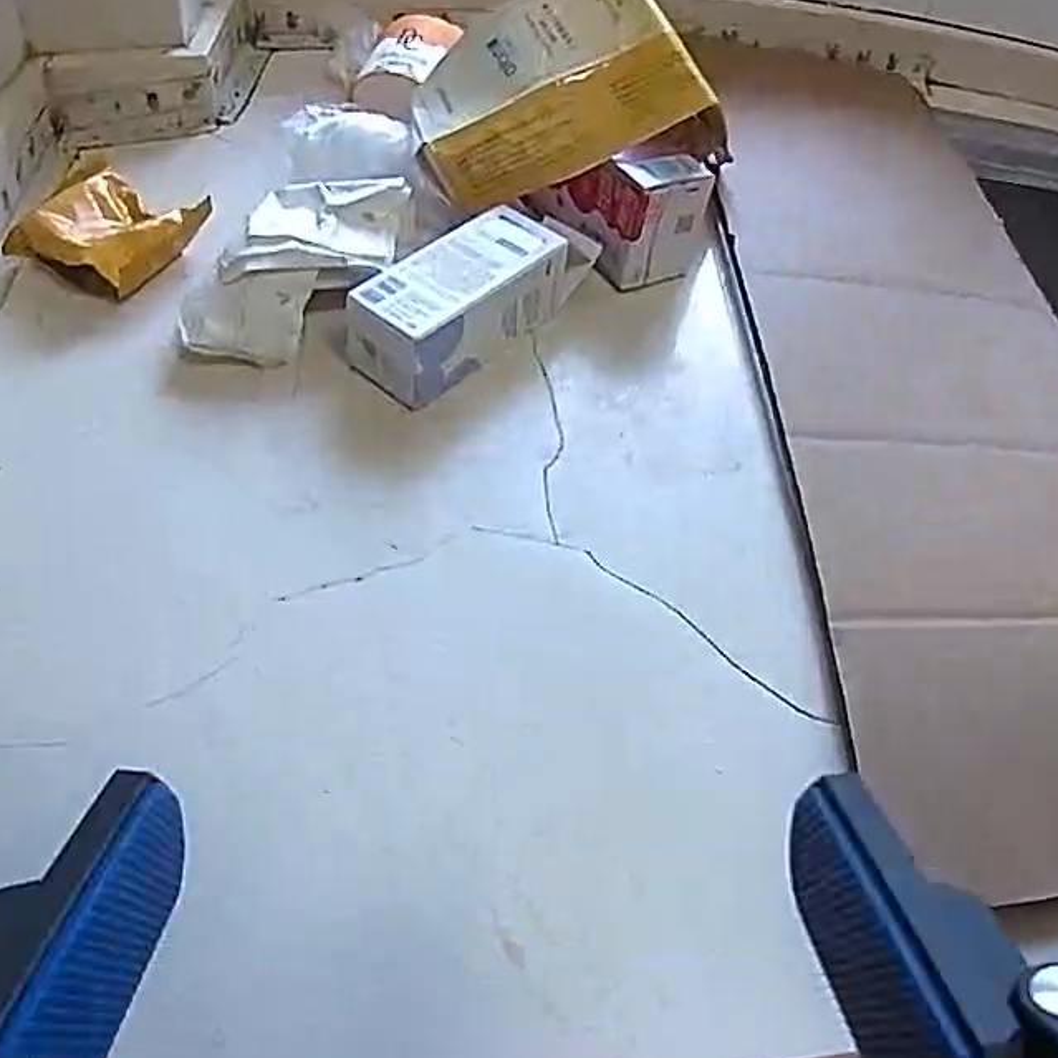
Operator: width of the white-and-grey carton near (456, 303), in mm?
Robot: 52 mm
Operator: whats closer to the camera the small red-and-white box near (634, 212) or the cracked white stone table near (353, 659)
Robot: the cracked white stone table
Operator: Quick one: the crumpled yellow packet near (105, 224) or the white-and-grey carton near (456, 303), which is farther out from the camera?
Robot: the crumpled yellow packet
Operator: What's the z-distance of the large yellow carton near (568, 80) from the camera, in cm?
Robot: 40 cm
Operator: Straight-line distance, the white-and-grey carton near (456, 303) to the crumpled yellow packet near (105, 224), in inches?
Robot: 7 in
